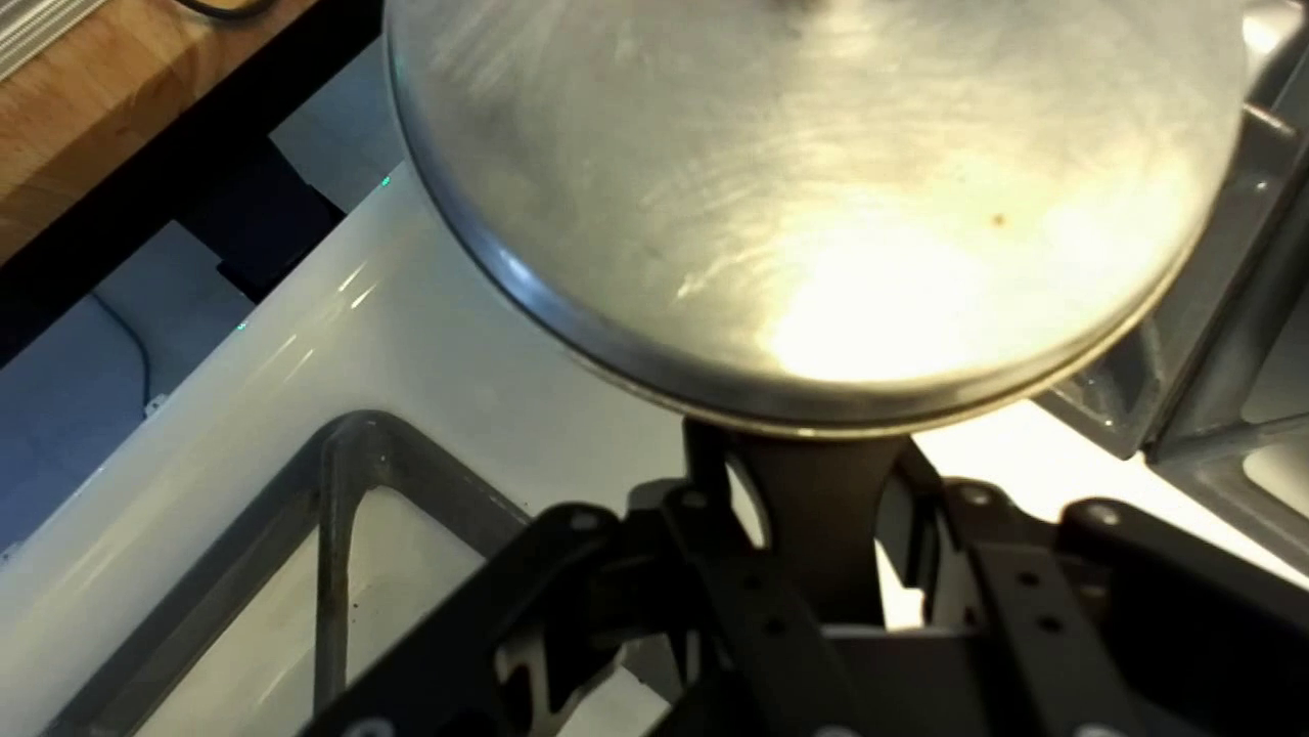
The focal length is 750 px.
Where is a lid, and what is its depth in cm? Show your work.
Position in the image: (839, 208)
Opposite edges: (446, 217), (1203, 217)
Size in the image = 1203 - 446 = 757 px
Real size: about 12.0 cm
Distance = focal length * real size / size in the image = 750 * 12.0 / 757 = 11.9 cm
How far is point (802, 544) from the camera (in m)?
0.129
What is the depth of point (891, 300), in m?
0.114
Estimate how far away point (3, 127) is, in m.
0.373
